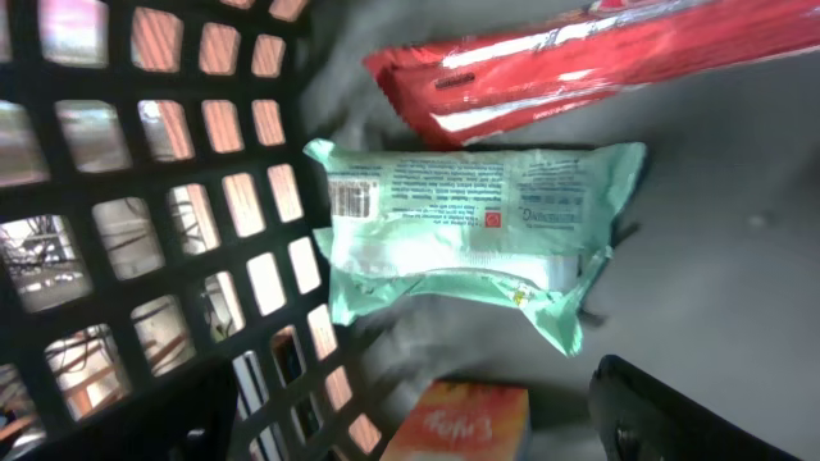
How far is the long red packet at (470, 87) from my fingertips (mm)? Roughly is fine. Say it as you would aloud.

One hundred nine millimetres.

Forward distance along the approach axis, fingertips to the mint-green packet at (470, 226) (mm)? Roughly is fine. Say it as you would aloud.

Sixty-six millimetres.

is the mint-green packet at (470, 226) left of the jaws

No.

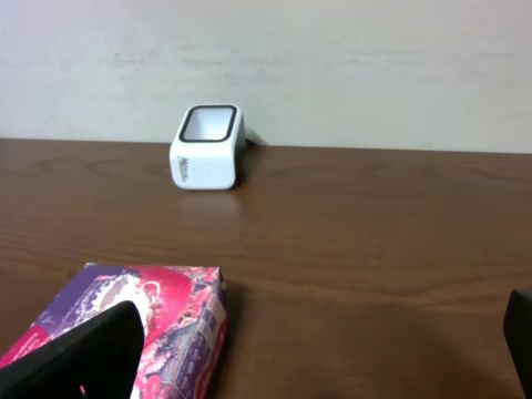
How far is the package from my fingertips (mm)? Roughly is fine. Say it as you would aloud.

One hundred eighty-six millimetres.

